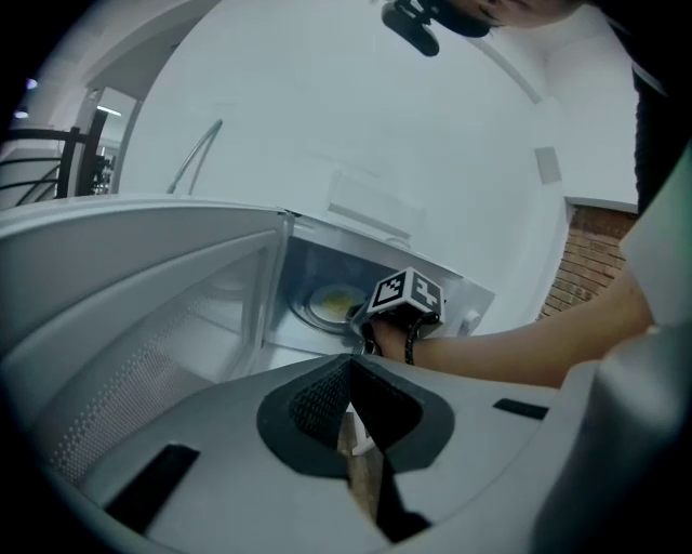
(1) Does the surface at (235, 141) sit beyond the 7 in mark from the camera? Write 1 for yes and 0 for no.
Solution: 1
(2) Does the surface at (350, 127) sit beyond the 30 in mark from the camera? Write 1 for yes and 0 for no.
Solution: 0
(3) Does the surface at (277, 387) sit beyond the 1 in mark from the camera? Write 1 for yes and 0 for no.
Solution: 1
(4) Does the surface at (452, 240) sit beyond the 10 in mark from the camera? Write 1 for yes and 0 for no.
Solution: 1
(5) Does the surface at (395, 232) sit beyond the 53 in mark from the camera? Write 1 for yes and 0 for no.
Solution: 0
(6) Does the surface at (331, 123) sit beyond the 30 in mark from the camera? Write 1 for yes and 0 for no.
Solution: 0
